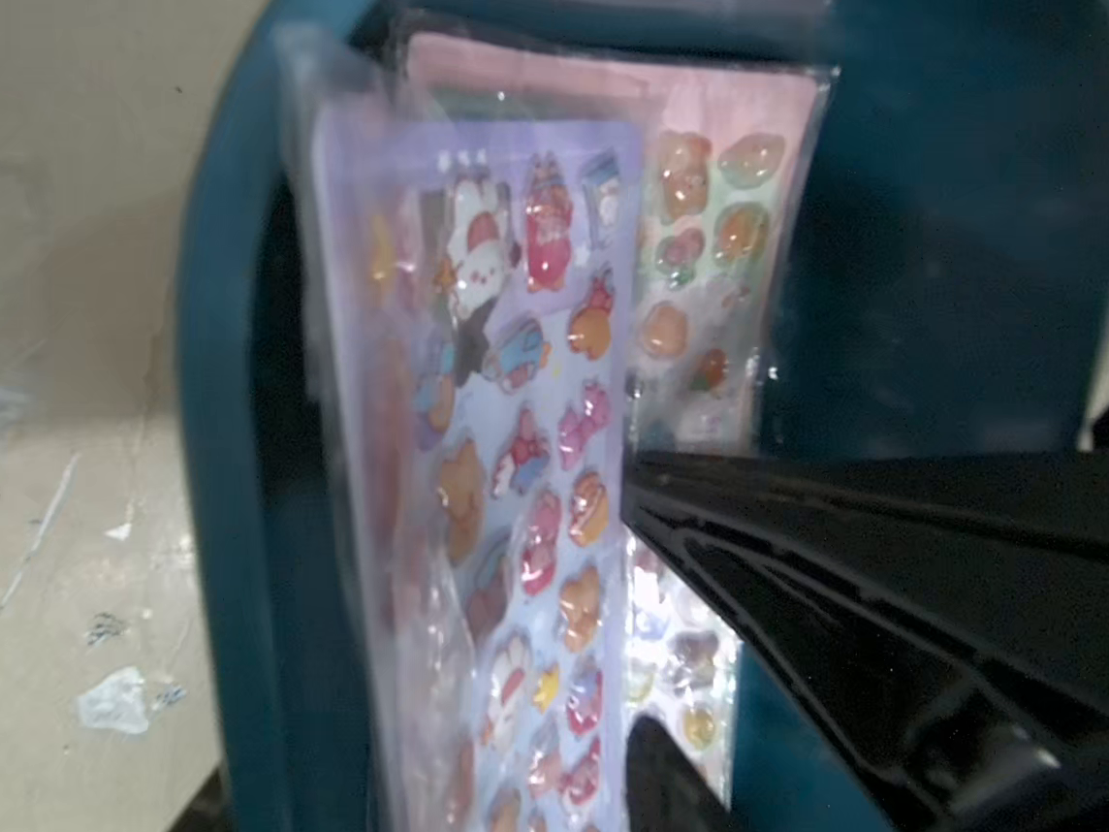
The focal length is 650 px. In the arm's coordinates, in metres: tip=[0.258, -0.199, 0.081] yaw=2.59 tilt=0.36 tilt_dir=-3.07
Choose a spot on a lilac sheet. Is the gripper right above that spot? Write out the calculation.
Lilac sheet: at (526, 418)
Spot straight below the gripper: (376, 522)
Offset right in the picture ~ 0.020 m
Offset up in the picture ~ 0.037 m
Picture right, in the arm's axes = (cos(yaw), sin(yaw)) = (cos(2.59), sin(2.59)) = (-0.852, 0.524)
Picture up, in the arm's axes = (-sin(yaw), cos(yaw)) = (-0.524, -0.852)
Move = offset right * picture right + offset up * picture up = 0.020 * (-0.852, 0.524) + 0.037 * (-0.524, -0.852) = (-0.036, -0.021) m
Goal = tip + move = (0.258, -0.199) + (-0.036, -0.021) = (0.222, -0.220) m
Length of the move = sqrt((-0.036)**2 + (-0.021)**2) = 0.042 m
Lined up (within 0.02 m)? 0.042 >= 0.02, so no
